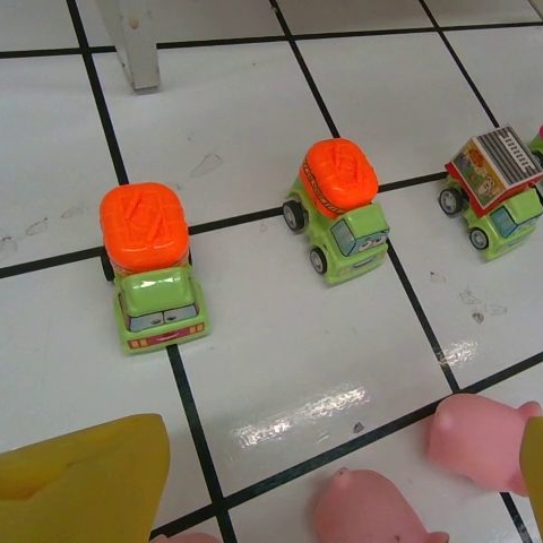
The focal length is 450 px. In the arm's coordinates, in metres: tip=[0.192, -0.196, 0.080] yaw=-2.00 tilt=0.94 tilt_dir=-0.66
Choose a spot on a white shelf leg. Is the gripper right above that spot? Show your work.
White shelf leg: at (131, 45)
Going straight down, the gripper lands at: (282, 456)
Error right in the image ≈ -0.074 m
Error up in the image ≈ 0.149 m
Image right, in the arm's axes = (cos(yaw), sin(yaw)) = (cos(-2.00), sin(-2.00)) = (-0.416, -0.909)
Image up, in the arm's axes = (-sin(yaw), cos(yaw)) = (0.909, -0.416)
Move = error right × image right + error up × image up = -0.074 × (-0.416, -0.909) + 0.149 × (0.909, -0.416) = (0.166, 0.005) m
Goal = tip + move = (0.192, -0.196) + (0.166, 0.005) = (0.358, -0.191) m
Length of the move = √(0.166² + 0.005²) = 0.166 m
Lined up (within 0.02 m)? 0.166 ≥ 0.02, so no
